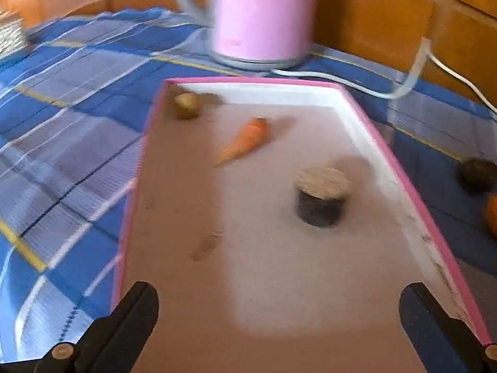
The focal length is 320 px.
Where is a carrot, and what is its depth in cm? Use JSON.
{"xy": [243, 140], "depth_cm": 25.3}
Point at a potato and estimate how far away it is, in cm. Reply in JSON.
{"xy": [186, 104], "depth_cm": 27.6}
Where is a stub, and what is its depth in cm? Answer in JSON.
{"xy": [322, 195], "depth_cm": 19.7}
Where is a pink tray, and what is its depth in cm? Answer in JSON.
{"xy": [404, 180], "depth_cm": 21.9}
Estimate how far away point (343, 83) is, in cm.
39.1
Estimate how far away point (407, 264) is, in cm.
19.7
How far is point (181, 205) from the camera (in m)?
0.21
